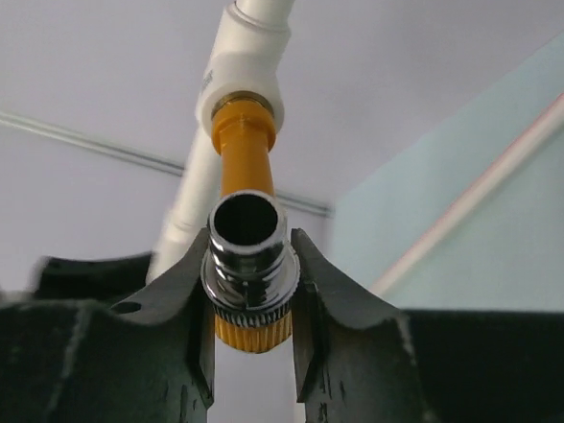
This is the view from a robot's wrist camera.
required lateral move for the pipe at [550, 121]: right
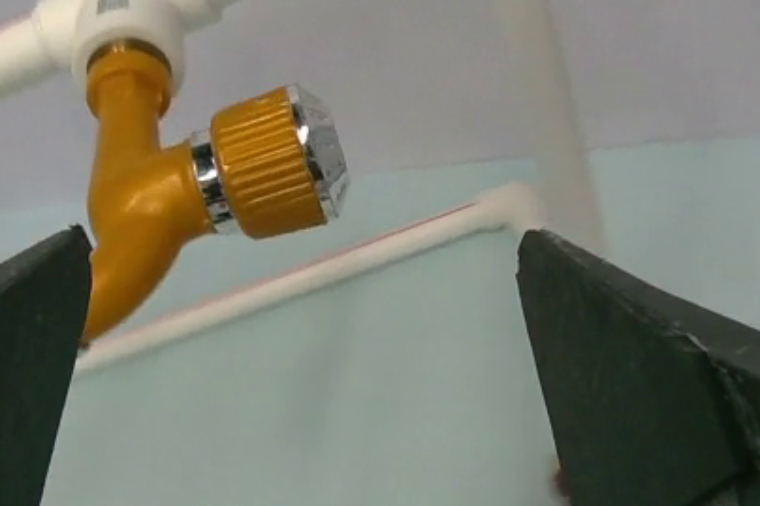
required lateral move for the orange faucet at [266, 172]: left
